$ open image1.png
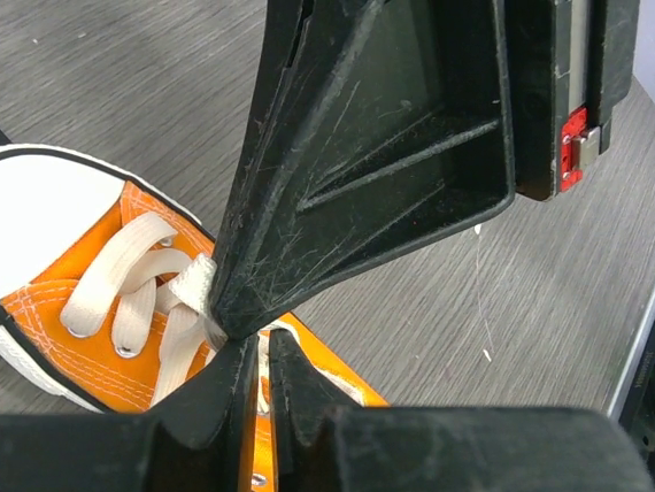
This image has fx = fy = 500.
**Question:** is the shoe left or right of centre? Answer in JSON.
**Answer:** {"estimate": "left"}

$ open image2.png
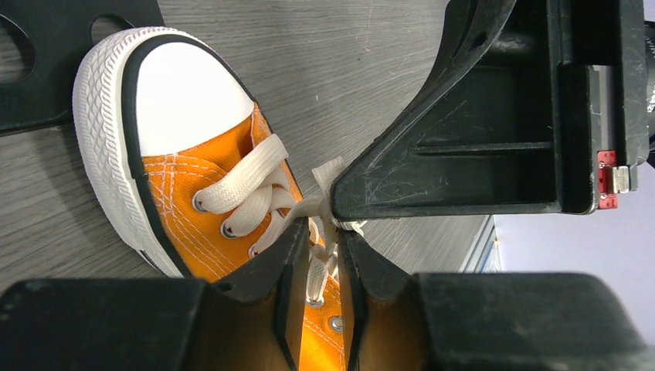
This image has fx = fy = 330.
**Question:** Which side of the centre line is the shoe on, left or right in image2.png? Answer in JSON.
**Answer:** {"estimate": "left"}

